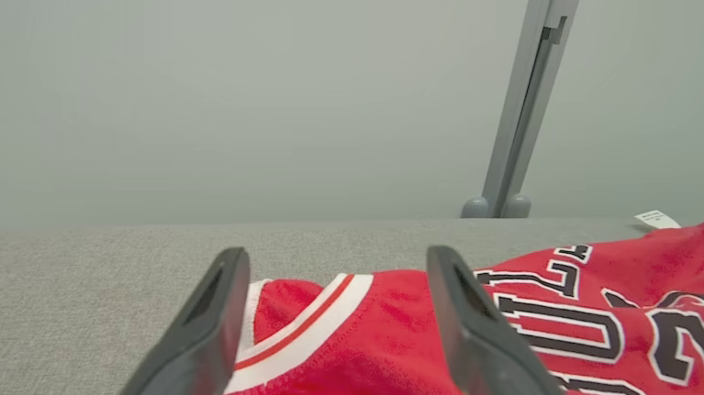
Can you tell me which is farther away, the surface at (492, 368) or the surface at (135, 326)?
Options: the surface at (135, 326) | the surface at (492, 368)
the surface at (135, 326)
what depth is the surface at (444, 69) at
Options: 51.0in | 110.4in | 23.6in
23.6in
what is distance of the surface at (168, 355) to the camera
Options: 2.8in | 21.2in | 5.5in | 10.9in
2.8in
